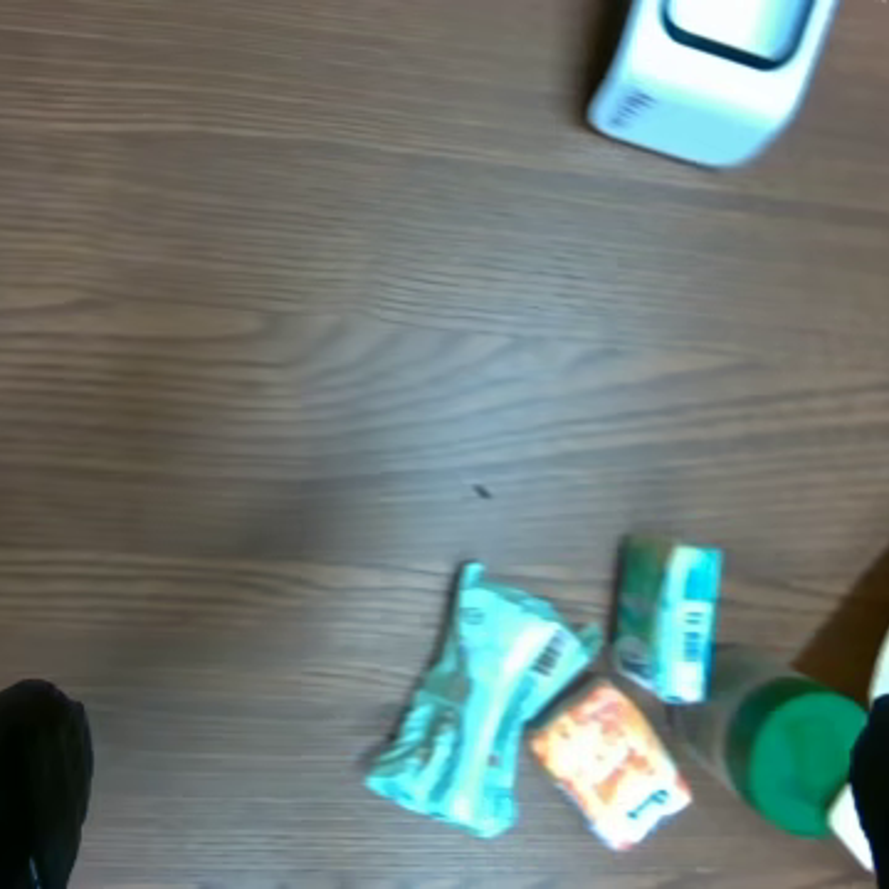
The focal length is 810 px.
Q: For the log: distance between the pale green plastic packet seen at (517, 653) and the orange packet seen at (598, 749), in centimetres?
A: Approx. 7 cm
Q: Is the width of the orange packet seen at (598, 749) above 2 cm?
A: Yes
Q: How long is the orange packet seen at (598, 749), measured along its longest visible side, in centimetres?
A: Approx. 8 cm
